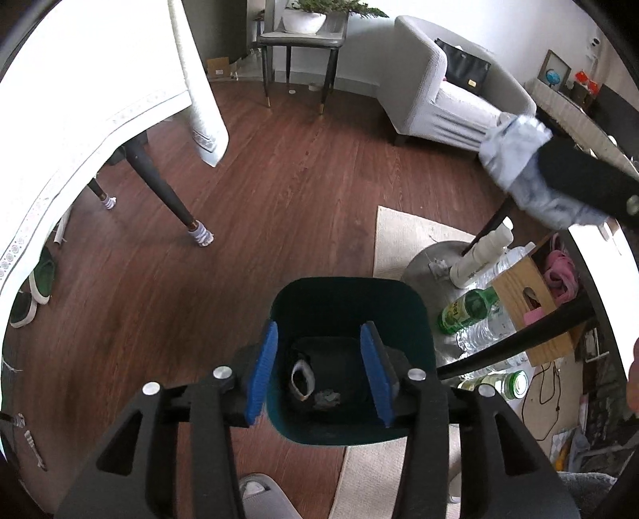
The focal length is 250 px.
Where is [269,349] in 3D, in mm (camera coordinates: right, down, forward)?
(-21, 36, 100)

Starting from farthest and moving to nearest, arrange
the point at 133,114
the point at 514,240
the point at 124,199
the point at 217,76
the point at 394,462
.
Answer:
the point at 217,76 → the point at 514,240 → the point at 124,199 → the point at 394,462 → the point at 133,114

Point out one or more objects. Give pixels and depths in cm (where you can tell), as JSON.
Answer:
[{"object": "paper ball", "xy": [514, 159]}, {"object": "cardboard box", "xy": [530, 303]}, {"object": "grey armchair", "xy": [444, 88], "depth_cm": 69.9}, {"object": "dark green trash bin", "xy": [415, 316], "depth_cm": 34.1}]

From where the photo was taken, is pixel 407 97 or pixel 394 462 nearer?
pixel 394 462

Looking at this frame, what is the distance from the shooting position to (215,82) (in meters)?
1.35

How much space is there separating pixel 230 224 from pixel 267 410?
23.15 inches

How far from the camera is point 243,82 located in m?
1.34

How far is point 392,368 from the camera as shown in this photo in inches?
3.15

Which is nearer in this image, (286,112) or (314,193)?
(314,193)

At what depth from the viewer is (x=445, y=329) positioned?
44.4 centimetres

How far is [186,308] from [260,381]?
0.58 meters

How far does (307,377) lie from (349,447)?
20.3 cm

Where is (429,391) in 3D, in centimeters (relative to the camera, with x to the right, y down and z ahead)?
(3.5, 4.0, 6.4)

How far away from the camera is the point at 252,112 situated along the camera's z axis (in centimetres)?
107.9

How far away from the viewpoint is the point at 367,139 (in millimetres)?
1013

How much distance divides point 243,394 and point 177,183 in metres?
0.94

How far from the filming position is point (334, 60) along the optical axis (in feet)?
2.79

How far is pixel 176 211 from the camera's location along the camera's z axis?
1.681 ft
